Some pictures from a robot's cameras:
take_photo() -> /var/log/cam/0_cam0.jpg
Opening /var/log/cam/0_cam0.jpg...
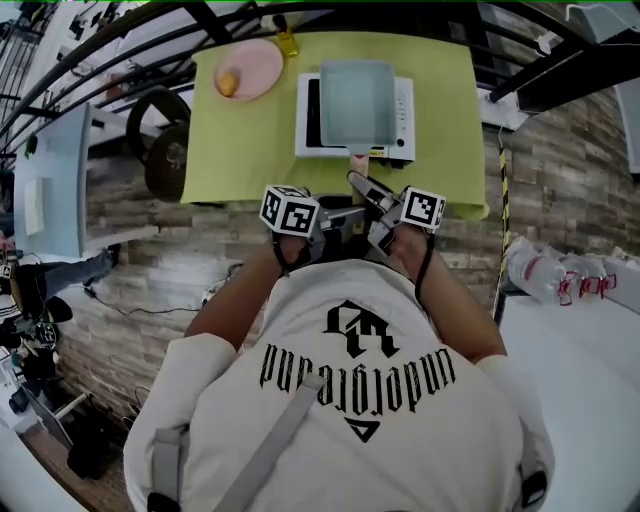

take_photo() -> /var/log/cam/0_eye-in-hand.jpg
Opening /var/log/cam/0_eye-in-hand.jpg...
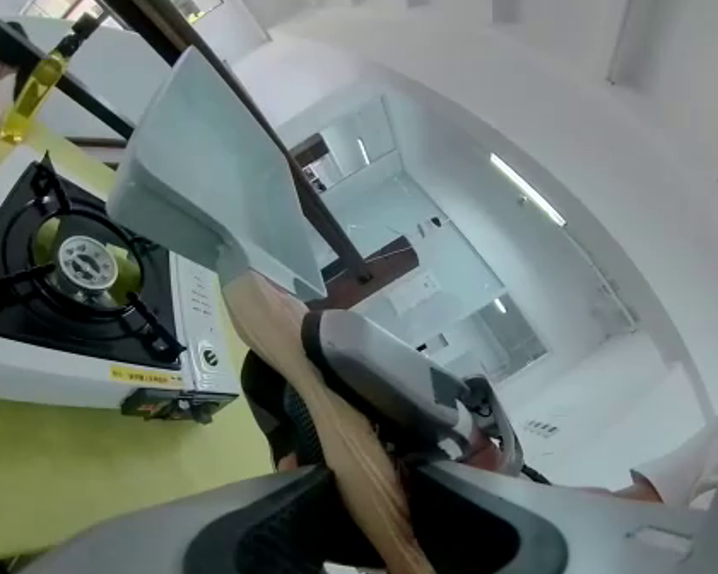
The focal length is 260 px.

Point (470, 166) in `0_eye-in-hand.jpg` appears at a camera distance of 3.21 m.
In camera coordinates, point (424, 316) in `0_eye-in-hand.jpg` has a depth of 3.26 m.
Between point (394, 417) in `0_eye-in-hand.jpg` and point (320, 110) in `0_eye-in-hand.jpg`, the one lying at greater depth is point (320, 110) in `0_eye-in-hand.jpg`.
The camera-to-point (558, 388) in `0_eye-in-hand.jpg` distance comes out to 1.93 m.
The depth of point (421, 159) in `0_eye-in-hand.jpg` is 4.02 m.
